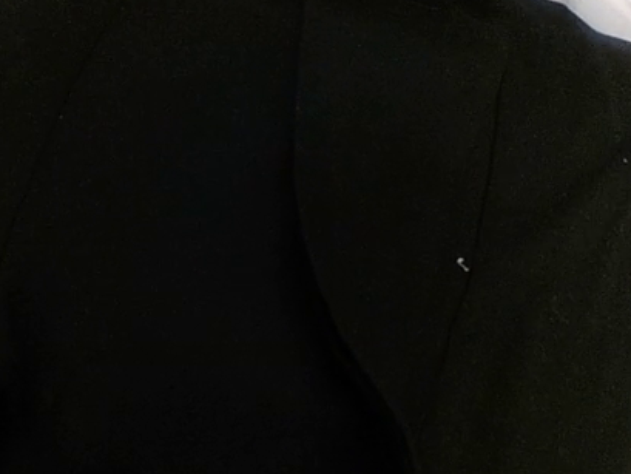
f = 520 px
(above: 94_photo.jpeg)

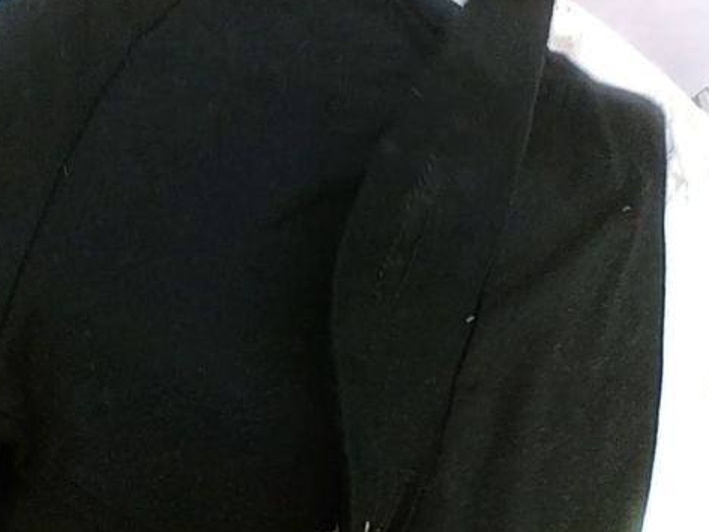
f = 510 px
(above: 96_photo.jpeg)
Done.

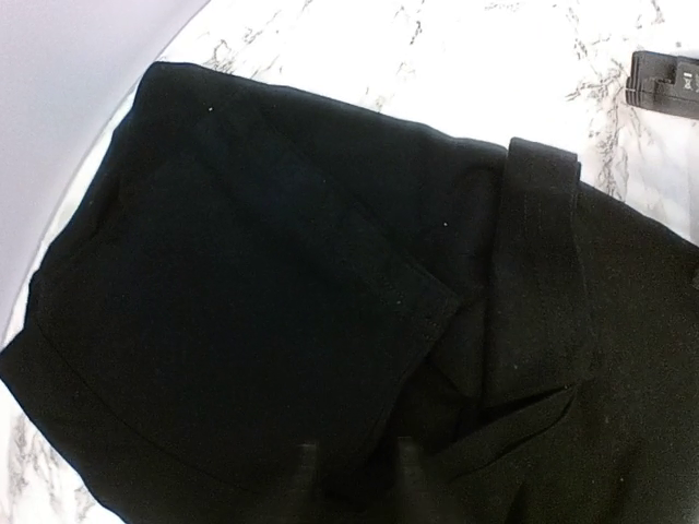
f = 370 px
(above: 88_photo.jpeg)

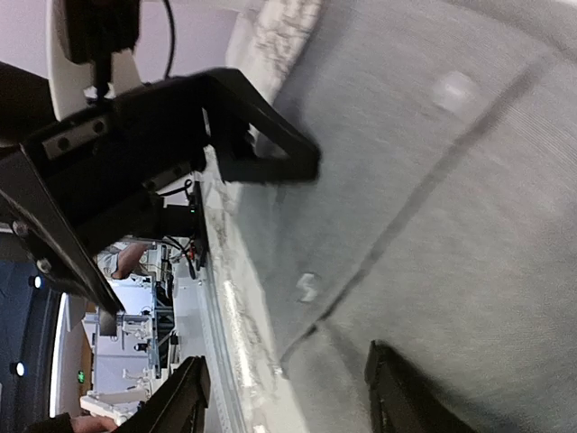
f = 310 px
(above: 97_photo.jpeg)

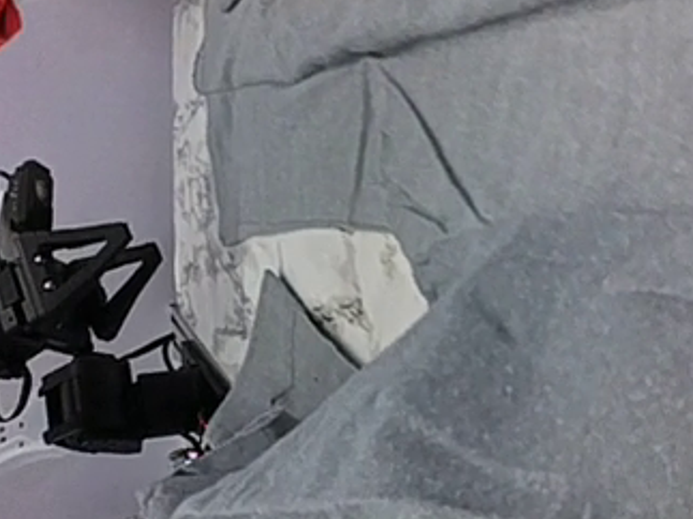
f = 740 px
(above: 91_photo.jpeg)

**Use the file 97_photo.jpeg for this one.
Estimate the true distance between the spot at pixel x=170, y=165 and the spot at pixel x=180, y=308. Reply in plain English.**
Taking depth into account, the spot at pixel x=170, y=165 and the spot at pixel x=180, y=308 are 0.721 meters apart.

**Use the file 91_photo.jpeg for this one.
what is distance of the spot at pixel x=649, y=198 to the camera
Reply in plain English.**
Relative to the camera, the spot at pixel x=649, y=198 sits at a depth of 0.161 meters.

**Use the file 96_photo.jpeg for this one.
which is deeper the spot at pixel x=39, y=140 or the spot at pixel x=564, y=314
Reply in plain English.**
Between the spot at pixel x=39, y=140 and the spot at pixel x=564, y=314, the object deeper in the scene is the spot at pixel x=564, y=314.

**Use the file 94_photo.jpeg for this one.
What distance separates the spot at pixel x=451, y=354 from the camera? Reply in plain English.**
The spot at pixel x=451, y=354 appears at a camera distance of 0.146 meters.

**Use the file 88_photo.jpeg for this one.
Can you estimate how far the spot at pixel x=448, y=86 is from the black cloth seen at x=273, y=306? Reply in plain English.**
Going straight from the black cloth seen at x=273, y=306 to the spot at pixel x=448, y=86 covers 0.168 meters.

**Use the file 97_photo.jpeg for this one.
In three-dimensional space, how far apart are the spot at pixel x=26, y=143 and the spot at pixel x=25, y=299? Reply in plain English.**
The distance from the spot at pixel x=26, y=143 to the spot at pixel x=25, y=299 is 5.342 meters.

